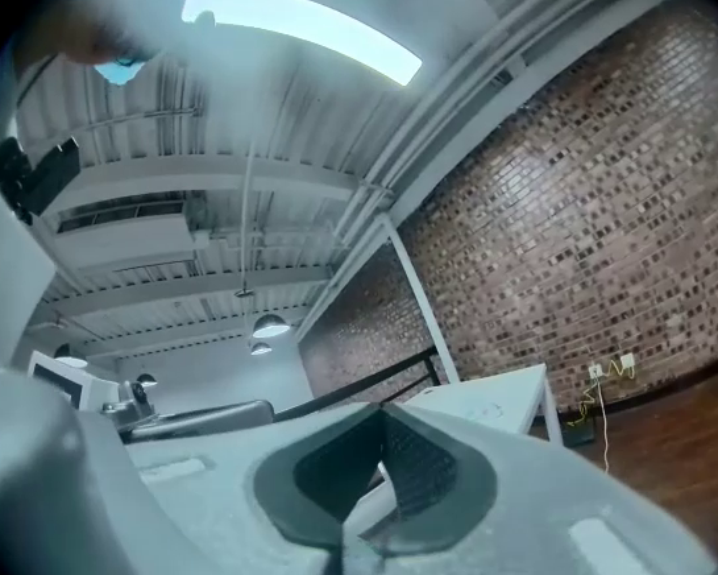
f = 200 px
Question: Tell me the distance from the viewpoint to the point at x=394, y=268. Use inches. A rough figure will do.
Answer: 94 in, roughly.

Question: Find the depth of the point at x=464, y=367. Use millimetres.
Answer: Close to 1653 mm.

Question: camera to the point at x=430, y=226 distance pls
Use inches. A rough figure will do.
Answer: 75 in from the camera.

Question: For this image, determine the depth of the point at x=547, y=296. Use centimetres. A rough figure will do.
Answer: Roughly 105 cm.

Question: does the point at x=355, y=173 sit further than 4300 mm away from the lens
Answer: no

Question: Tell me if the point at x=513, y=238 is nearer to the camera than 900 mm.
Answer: no

